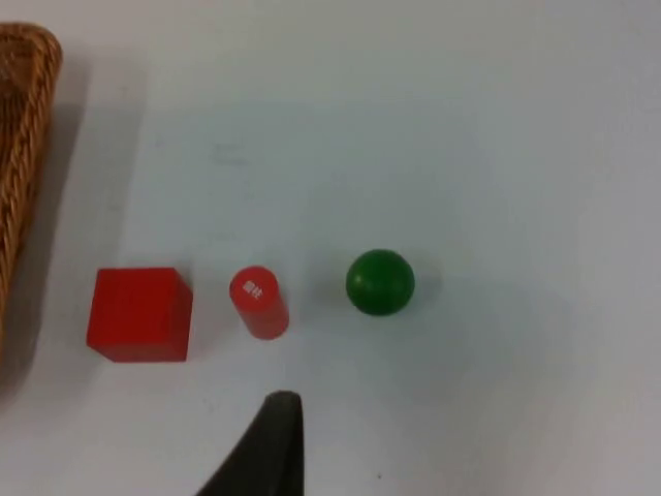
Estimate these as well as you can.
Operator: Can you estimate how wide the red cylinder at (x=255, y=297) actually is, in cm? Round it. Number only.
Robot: 3
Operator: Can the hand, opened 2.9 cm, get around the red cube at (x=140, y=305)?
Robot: no
